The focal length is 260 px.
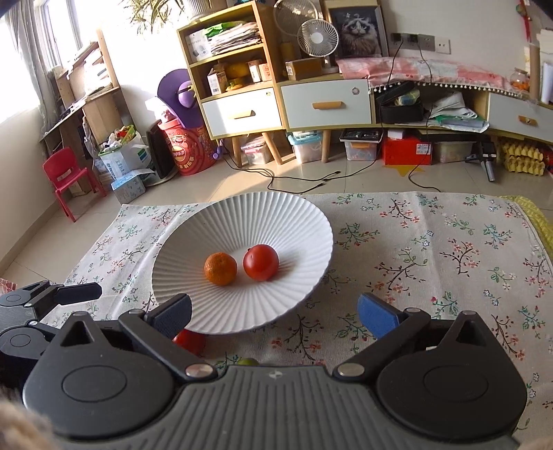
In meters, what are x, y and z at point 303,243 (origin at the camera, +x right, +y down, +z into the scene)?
(0.032, 0.009, 0.279)

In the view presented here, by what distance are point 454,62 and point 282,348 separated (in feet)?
4.276

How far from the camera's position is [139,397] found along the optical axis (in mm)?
39

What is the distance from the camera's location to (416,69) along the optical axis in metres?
0.734

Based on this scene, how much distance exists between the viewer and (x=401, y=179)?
936mm

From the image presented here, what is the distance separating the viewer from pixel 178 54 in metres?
1.124

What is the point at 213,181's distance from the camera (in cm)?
124.4

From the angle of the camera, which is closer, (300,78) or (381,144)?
(300,78)

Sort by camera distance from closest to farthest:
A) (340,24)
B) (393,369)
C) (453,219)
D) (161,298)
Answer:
(393,369) → (161,298) → (453,219) → (340,24)

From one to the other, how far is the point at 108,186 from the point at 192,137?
0.866 m

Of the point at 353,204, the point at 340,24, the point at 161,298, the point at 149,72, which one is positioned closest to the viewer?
the point at 161,298

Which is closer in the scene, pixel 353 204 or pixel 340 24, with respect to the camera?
pixel 353 204

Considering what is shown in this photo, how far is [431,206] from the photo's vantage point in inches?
11.78

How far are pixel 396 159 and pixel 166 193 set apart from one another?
115.6 centimetres

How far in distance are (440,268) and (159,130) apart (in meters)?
1.426

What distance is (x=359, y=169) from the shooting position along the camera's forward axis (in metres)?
1.049

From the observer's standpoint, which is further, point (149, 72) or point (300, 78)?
point (149, 72)

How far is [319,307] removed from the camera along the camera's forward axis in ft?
0.793

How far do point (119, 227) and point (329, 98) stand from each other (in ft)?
2.868

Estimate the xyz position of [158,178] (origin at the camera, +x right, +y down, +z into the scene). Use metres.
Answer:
(-0.691, -0.339, 1.397)

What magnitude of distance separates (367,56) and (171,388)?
1.301 meters

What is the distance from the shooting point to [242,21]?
78.5 centimetres

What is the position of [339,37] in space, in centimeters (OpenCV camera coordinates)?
(29.9, -90.2, 89.0)
